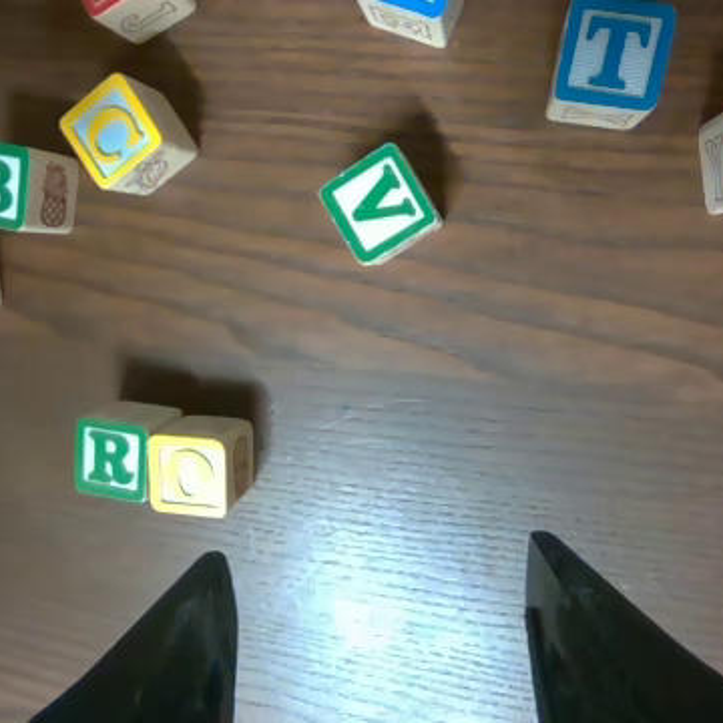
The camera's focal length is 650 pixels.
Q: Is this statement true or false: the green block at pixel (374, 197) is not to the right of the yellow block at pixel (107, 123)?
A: False
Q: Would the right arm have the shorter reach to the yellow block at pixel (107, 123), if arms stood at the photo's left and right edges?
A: No
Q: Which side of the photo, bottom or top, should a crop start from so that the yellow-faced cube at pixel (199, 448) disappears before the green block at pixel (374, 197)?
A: Bottom
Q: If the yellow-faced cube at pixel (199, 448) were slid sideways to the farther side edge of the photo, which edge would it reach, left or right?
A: Right
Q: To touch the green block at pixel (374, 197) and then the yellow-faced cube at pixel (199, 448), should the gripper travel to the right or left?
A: Left
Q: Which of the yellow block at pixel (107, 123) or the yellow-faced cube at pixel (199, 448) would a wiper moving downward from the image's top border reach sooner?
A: The yellow block
